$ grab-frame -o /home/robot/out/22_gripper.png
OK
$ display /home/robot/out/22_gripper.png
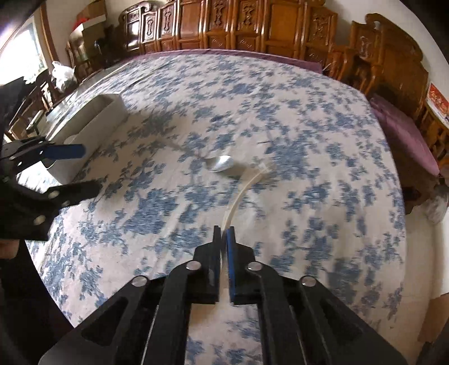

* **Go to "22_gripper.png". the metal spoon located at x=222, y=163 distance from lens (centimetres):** 22.0
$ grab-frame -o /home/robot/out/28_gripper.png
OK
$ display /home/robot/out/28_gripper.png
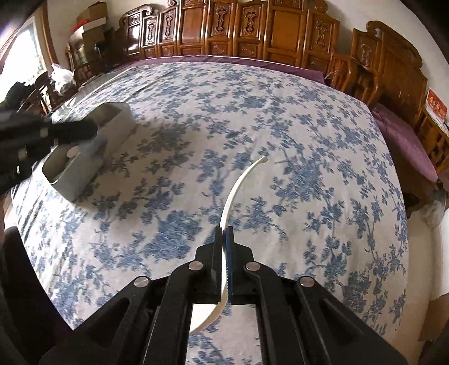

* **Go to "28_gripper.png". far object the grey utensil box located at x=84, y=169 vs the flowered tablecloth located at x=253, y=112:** flowered tablecloth
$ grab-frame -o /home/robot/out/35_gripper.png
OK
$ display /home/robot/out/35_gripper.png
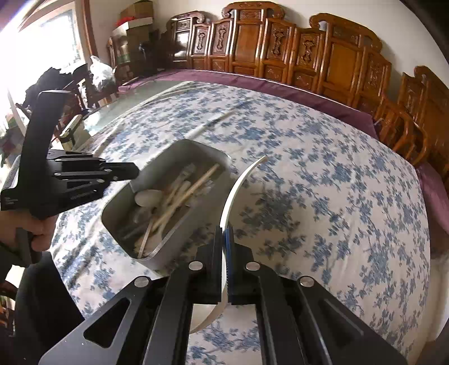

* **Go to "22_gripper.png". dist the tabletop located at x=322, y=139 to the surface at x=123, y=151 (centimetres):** 32.7
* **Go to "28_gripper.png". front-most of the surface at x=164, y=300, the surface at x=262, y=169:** surface at x=164, y=300
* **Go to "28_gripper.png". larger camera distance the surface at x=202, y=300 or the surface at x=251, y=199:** surface at x=251, y=199
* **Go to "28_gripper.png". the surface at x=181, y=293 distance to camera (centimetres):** 6.0
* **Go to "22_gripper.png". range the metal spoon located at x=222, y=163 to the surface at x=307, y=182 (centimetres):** 11.2
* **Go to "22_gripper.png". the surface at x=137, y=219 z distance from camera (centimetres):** 18.3
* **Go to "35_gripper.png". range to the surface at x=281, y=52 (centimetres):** 87.6
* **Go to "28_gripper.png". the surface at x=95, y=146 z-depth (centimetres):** 22.0
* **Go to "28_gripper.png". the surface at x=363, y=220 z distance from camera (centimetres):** 18.3
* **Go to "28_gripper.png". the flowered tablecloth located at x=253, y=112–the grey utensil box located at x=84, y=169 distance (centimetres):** 32.3
